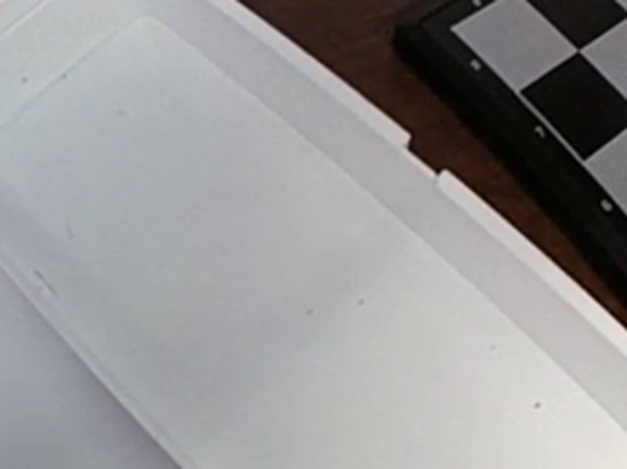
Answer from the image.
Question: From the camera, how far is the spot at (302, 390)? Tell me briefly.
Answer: The spot at (302, 390) sits about 8.5 inches away.

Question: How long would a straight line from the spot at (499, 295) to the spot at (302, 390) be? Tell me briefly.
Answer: About 2.6 inches apart.

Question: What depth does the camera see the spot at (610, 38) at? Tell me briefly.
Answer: About 9.9 inches.

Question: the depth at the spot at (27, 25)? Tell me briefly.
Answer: 9.0 inches or so.

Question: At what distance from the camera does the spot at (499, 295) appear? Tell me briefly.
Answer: Maybe 8.6 inches.

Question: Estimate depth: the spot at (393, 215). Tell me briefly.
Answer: The camera is 9.3 inches from the spot at (393, 215).

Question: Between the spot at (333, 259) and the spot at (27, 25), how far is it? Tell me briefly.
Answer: Close to 5.0 inches.

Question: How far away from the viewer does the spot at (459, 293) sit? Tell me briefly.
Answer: That's 8.9 inches.

